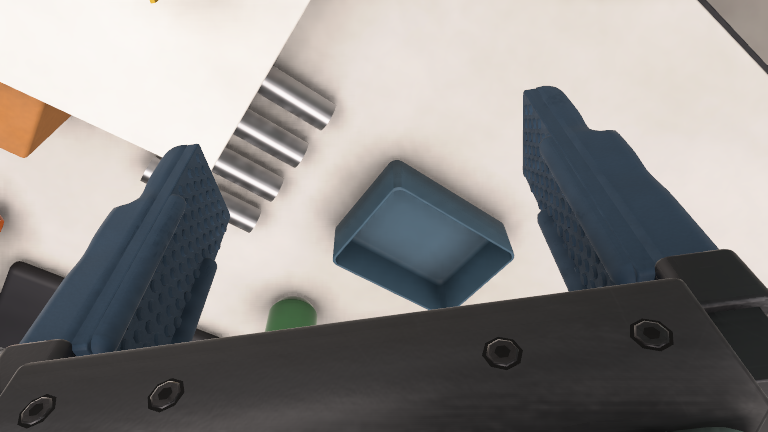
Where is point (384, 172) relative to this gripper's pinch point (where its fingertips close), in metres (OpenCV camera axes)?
(0.006, -0.026, 0.355)

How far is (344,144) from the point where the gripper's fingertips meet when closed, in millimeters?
354

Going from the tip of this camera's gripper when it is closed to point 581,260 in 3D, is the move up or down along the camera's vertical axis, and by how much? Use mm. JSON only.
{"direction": "down", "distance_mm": 28}

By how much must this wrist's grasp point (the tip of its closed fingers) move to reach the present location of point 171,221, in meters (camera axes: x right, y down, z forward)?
(-0.045, 0.019, -0.033)

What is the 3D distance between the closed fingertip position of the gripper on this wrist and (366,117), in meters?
0.340

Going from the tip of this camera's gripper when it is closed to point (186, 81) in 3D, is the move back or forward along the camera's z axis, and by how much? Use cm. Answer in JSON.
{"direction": "forward", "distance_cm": 21.8}

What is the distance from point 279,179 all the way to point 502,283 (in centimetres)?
30.8

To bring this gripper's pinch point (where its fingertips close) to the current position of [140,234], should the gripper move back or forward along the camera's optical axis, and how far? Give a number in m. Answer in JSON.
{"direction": "back", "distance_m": 0.039}

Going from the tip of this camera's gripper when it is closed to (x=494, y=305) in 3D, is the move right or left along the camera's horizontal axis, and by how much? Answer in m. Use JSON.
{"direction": "right", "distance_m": 0.021}

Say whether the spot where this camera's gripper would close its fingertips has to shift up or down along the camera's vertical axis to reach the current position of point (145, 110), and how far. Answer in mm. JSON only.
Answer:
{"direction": "up", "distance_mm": 62}

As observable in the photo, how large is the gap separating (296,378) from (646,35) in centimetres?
48.6

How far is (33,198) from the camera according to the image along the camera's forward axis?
0.530 metres

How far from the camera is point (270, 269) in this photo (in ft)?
1.973

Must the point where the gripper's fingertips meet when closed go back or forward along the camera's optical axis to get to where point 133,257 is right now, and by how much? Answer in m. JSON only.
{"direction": "back", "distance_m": 0.046}

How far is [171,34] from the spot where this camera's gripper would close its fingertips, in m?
0.270

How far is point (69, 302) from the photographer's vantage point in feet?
0.318

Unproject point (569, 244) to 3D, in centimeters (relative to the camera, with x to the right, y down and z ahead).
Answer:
(4.4, 0.7, 11.7)

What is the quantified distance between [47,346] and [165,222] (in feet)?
0.125

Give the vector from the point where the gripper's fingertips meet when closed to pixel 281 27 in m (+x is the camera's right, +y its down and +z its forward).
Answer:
(-0.069, -0.120, 0.211)

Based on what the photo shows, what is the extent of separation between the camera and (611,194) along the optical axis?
96mm
